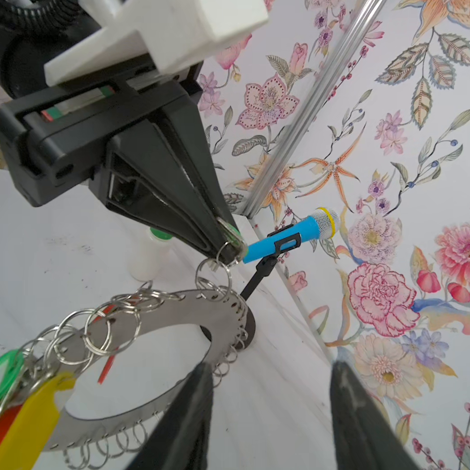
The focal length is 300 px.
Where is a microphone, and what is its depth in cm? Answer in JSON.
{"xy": [317, 226], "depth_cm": 49.4}
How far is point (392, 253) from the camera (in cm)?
63.3
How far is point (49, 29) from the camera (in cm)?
13.5
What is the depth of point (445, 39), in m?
0.618
